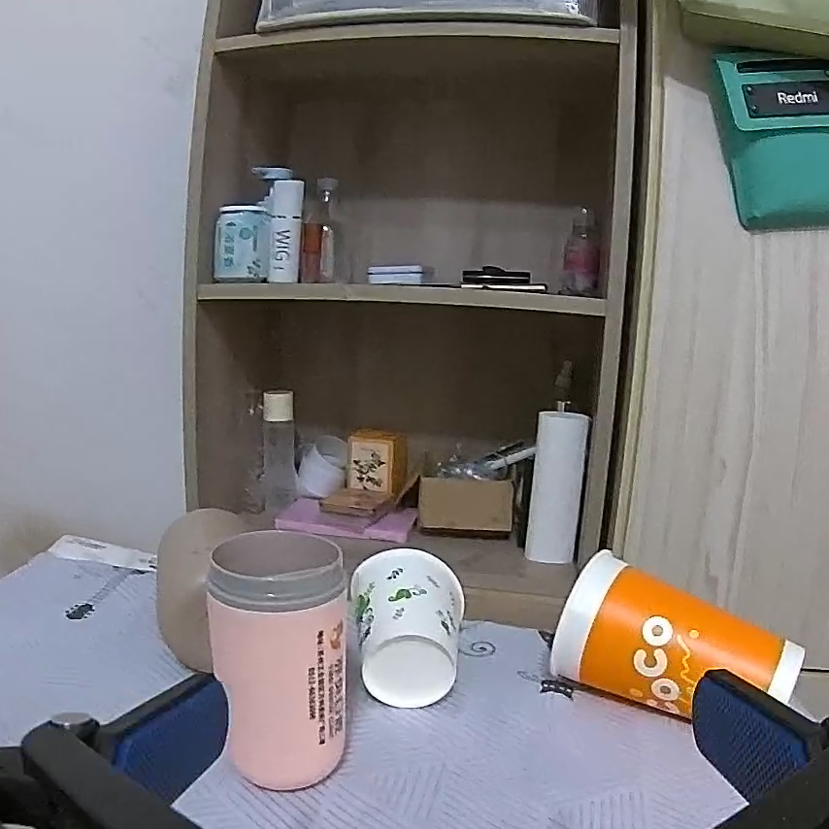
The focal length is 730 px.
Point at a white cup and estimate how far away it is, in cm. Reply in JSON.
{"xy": [409, 640], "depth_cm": 38.6}
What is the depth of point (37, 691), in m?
0.370
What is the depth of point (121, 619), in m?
0.464
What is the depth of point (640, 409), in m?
0.677
